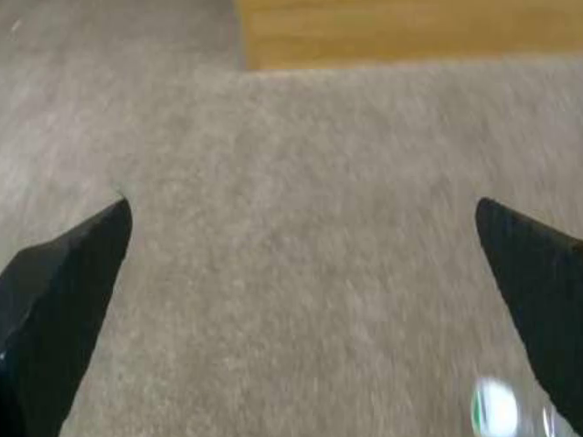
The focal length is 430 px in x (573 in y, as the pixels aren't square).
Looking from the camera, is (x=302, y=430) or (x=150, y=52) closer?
(x=302, y=430)

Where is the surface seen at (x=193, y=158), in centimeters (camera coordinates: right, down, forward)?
(-12.6, -5.8, 54.0)

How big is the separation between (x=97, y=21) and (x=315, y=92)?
17.68 inches

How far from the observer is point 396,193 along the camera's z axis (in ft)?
1.52

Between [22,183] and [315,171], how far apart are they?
39.9 centimetres

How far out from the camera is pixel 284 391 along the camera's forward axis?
15.11 inches

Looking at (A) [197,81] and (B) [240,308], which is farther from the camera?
(A) [197,81]

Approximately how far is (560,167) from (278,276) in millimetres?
300

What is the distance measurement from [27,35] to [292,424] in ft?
2.46

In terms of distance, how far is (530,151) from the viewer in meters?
0.46

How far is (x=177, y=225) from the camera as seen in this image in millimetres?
493

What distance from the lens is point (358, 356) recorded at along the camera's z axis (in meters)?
0.39

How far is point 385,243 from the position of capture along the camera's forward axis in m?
0.44

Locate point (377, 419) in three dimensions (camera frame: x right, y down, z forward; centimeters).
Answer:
(7.2, 12.7, 36.1)

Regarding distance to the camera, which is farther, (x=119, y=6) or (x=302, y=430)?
(x=119, y=6)

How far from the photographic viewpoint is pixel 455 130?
0.49m

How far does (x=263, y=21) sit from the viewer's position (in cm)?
57.5
